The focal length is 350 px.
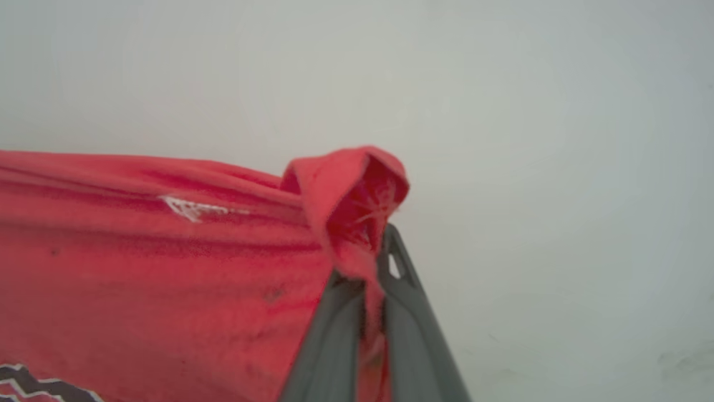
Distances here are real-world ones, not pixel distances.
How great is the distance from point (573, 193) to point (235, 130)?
305 mm

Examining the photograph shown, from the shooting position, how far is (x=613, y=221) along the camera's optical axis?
0.305 metres

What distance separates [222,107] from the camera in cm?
32.3

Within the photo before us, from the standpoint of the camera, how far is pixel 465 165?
0.303 m

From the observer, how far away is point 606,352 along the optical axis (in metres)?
0.360

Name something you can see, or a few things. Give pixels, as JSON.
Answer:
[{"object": "garment", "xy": [129, 266]}]

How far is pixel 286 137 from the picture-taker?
0.314 meters

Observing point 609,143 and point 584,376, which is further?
point 584,376

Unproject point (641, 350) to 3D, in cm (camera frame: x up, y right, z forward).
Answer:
(-16.2, 30.8, 35.4)

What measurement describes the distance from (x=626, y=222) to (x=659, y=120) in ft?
0.298

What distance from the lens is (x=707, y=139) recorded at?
0.887 feet

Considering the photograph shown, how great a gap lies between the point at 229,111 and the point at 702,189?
0.424 metres

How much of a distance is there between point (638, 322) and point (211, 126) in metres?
0.466

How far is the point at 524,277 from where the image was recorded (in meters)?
0.337

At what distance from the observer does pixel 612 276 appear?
0.326 metres

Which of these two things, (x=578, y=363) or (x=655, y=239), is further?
(x=578, y=363)

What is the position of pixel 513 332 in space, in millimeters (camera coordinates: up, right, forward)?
(-141, 168, 363)
